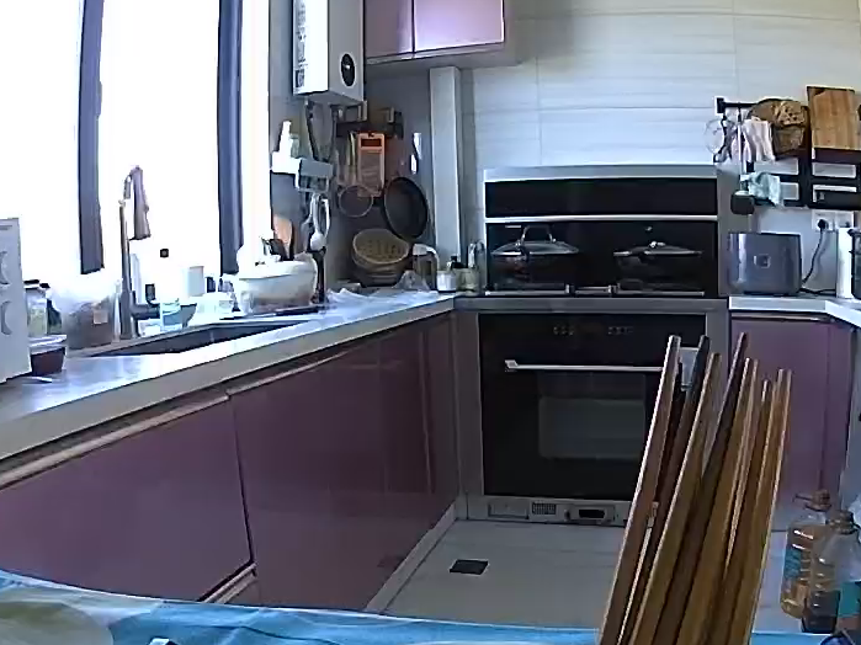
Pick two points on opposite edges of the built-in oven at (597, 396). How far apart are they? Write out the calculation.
Actual span: about 76.7 cm
Opposite edges: (594, 522), (601, 298)
Apparent span = sqrt((601 - 594)^2 + (522 - 298)^2) = 224 px
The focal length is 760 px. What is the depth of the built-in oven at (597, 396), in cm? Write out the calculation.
Distance = focal length * actual span / apparent span = 760 * 76.7 / 224 = 260.2 cm
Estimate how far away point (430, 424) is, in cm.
244.4
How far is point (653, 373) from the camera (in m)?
2.431
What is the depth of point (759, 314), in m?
2.304
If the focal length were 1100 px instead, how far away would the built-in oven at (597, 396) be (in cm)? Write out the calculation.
Distance = focal length * actual span / apparent span = 1100 * 76.7 / 224 = 376.7 cm
